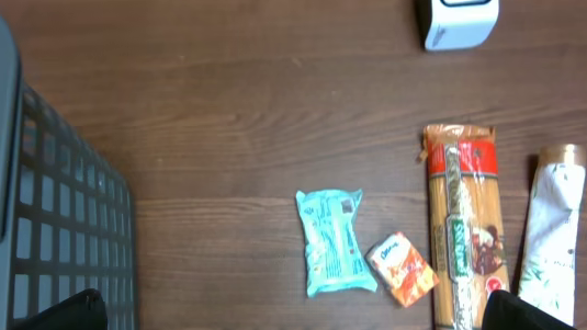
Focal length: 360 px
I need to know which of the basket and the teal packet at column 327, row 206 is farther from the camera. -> teal packet
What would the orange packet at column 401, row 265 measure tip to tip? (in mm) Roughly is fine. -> 73
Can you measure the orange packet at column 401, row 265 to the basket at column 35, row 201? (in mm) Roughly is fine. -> 362
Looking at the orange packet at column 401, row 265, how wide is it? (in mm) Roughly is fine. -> 52
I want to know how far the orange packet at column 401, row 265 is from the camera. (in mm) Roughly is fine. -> 417
